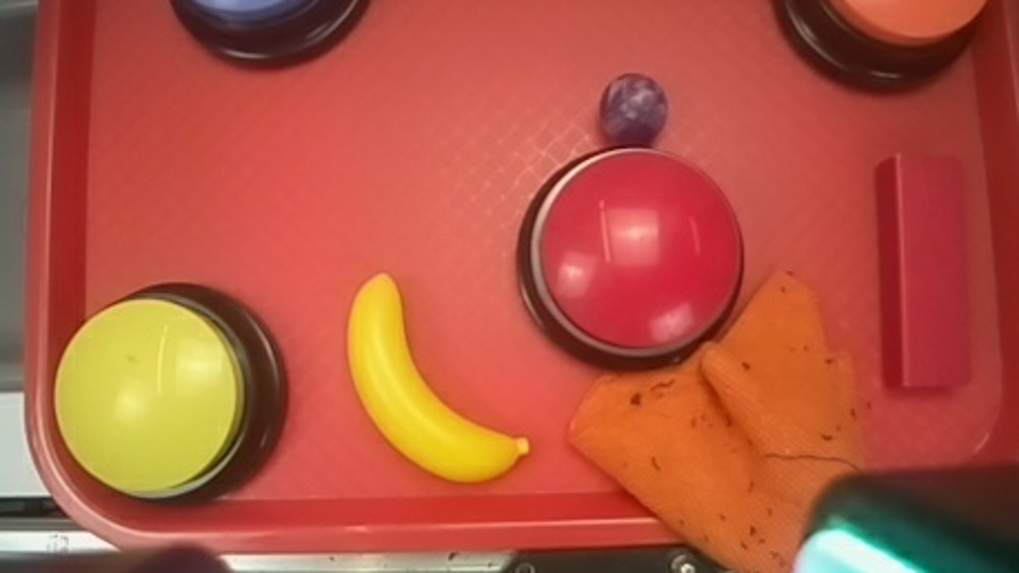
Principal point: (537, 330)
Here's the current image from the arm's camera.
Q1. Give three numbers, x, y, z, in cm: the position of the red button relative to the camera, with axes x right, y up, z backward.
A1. (3.6, 2.7, -26.3)

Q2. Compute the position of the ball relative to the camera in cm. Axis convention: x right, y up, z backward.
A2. (3.4, 8.3, -27.1)

